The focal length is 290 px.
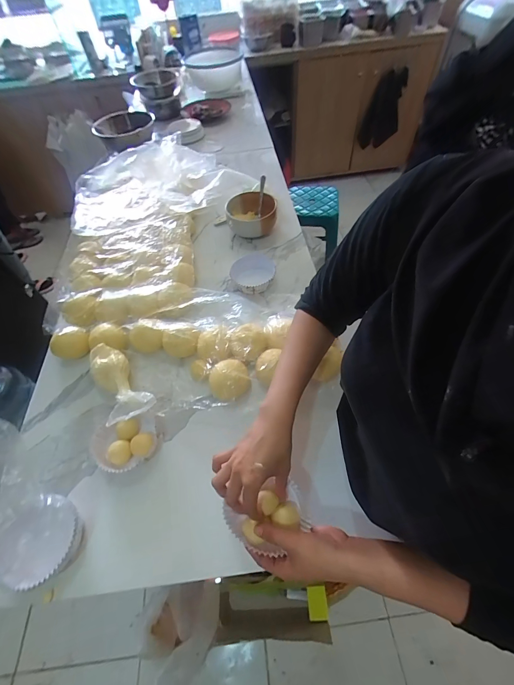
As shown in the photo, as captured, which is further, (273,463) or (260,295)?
(260,295)

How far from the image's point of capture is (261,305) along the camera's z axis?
0.61m

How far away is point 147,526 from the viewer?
43.5 centimetres

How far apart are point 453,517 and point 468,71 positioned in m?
0.88

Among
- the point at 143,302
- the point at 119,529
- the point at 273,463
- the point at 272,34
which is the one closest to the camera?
the point at 273,463

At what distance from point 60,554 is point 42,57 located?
97.69 inches

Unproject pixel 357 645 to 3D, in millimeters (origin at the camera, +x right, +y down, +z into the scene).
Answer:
(358, 1084, 1044)

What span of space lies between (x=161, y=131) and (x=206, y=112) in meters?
0.20

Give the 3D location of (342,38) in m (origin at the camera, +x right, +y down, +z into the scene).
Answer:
(0.444, -1.589, 1.522)

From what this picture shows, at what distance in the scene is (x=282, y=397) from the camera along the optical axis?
0.38m

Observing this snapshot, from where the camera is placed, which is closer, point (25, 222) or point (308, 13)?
point (308, 13)

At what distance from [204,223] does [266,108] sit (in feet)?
4.79

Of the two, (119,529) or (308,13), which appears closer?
(119,529)

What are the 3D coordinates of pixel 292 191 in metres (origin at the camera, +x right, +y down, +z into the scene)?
(0.182, -0.763, 1.475)

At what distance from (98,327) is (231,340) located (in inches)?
10.48

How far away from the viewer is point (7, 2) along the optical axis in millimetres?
1586

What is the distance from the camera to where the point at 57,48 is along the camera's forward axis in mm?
1544

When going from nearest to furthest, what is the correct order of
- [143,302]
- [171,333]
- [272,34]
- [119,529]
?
1. [119,529]
2. [171,333]
3. [143,302]
4. [272,34]

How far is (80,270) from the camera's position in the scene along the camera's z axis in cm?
65.8

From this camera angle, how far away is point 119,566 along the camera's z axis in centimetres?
40.1

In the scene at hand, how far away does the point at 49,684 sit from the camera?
0.87 metres

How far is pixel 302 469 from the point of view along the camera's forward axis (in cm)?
45.8

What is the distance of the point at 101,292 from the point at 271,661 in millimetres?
1356
